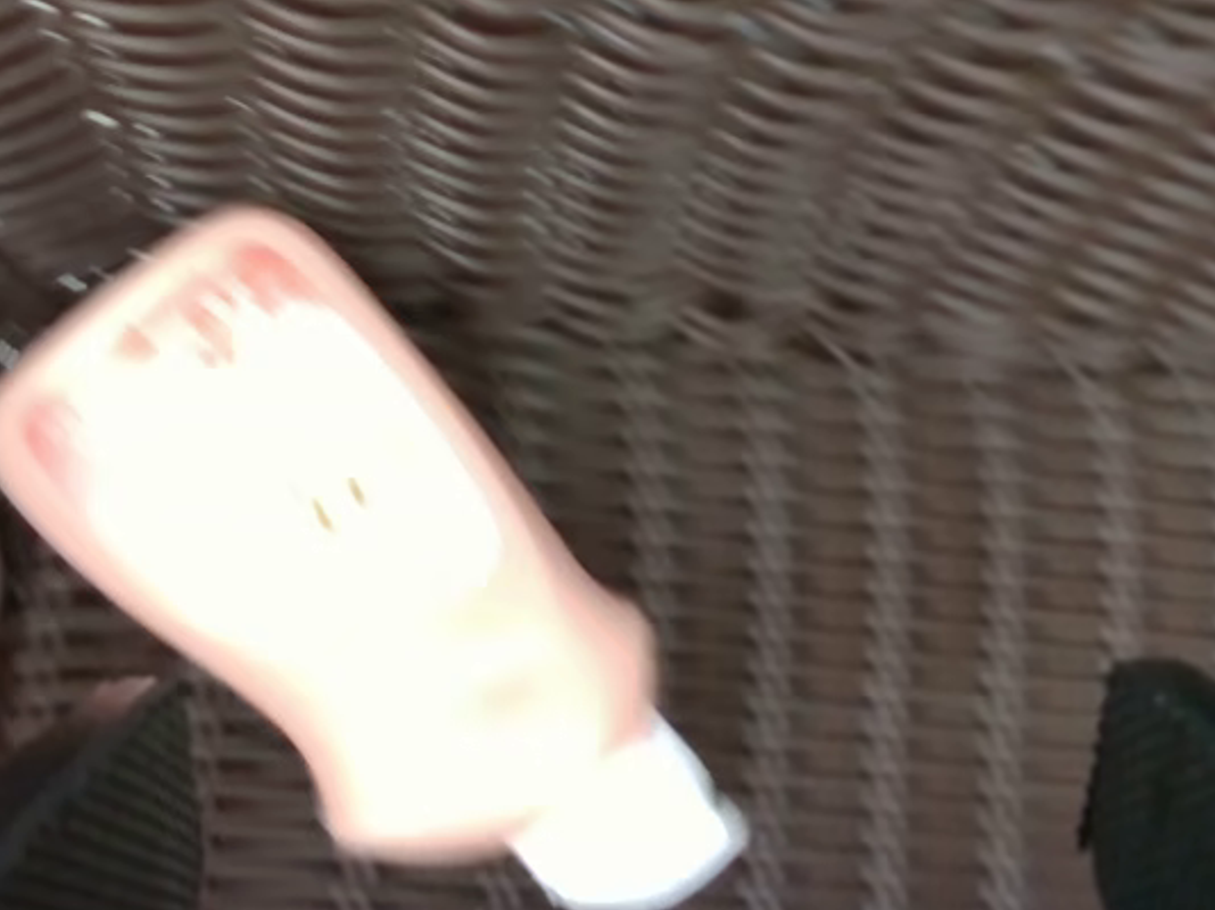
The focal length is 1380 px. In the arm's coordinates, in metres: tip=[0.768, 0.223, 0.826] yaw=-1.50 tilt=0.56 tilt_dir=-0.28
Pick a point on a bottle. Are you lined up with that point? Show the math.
Bottle: at (228, 437)
Spot straight below the gripper: (527, 655)
Offset right in the image ≈ -0.040 m
Offset up in the image ≈ 0.030 m
Image right, in the arm's axes = (cos(yaw), sin(yaw)) = (cos(-1.50), sin(-1.50)) = (0.071, -0.997)
Image up, in the arm's axes = (-sin(yaw), cos(yaw)) = (0.997, 0.071)
Move = offset right · image right + offset up · image up = -0.040 · (0.071, -0.997) + 0.030 · (0.997, 0.071) = (0.027, 0.042) m
New position = tip + move = (0.768, 0.223) + (0.027, 0.042) = (0.795, 0.265) m
Distance to move = √(0.027² + 0.042²) = 0.050 m
Lined up (within 0.02 m)? 0.050 ≥ 0.02, so no
